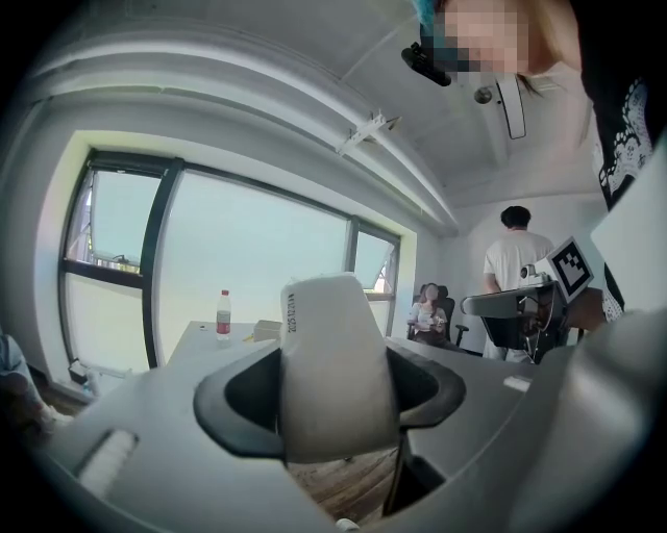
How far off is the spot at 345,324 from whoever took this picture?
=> 8.7 cm
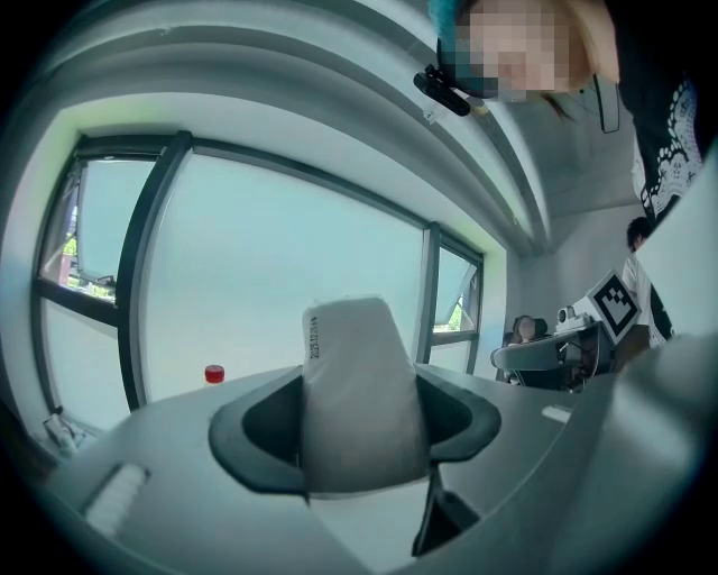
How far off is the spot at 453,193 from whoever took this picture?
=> 91.6 cm
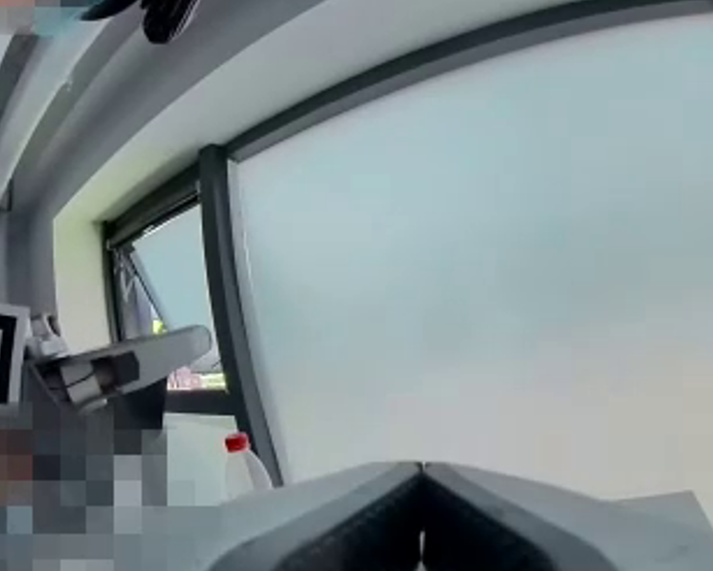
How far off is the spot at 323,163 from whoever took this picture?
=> 107.2 cm
